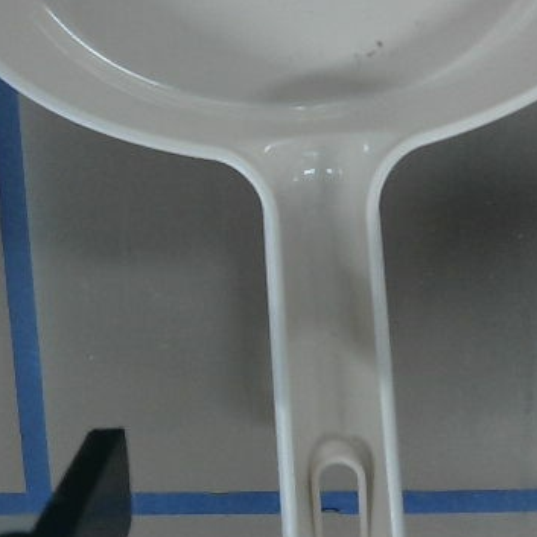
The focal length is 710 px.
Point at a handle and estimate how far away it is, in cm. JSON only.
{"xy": [318, 189], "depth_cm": 18.8}
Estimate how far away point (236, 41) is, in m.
0.237
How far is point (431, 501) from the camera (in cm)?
27.8
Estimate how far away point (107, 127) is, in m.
0.192
